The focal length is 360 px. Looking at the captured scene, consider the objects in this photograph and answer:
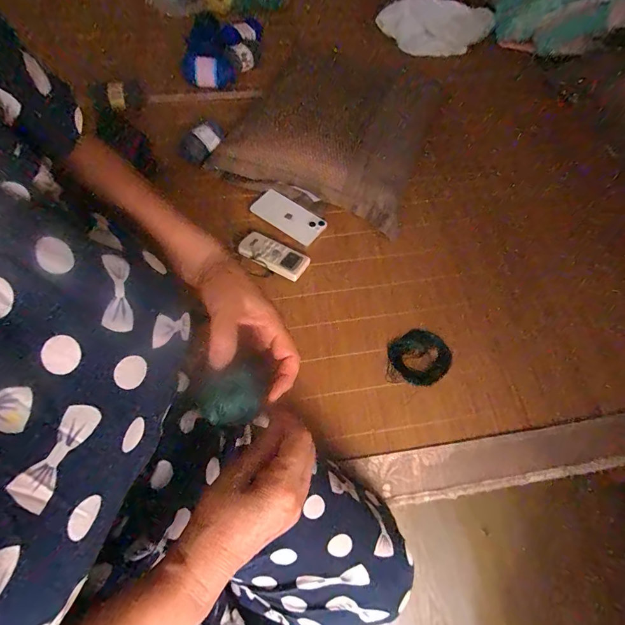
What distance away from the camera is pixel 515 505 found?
0.868 m

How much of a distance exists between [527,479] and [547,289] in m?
0.281

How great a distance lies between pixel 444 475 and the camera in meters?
0.491

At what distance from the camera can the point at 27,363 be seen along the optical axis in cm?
20.3

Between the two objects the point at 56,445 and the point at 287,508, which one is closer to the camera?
the point at 56,445

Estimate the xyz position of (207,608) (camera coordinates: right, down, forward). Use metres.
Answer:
(-0.072, 0.203, 0.245)

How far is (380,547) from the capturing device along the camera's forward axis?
389 mm

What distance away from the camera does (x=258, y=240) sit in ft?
2.098

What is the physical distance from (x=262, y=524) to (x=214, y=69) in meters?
0.959

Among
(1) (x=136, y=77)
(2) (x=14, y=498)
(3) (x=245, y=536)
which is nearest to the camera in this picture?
(2) (x=14, y=498)

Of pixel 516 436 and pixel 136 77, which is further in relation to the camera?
pixel 136 77

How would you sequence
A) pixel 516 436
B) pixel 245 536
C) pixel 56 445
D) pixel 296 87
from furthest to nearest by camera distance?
pixel 296 87 → pixel 516 436 → pixel 245 536 → pixel 56 445

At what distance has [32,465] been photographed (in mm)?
194

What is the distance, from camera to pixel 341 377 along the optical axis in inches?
21.95

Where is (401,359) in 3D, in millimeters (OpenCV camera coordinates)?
(141, 75, 564)

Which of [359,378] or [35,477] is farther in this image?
[359,378]

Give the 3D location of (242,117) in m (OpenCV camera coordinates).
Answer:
(-0.174, -0.487, 0.888)

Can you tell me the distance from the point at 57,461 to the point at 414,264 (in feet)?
1.880

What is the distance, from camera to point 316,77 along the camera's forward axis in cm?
67.5

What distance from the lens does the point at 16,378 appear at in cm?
19.7

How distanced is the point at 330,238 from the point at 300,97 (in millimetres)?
318

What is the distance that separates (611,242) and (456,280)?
8.35 inches

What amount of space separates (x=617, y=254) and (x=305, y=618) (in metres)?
0.580
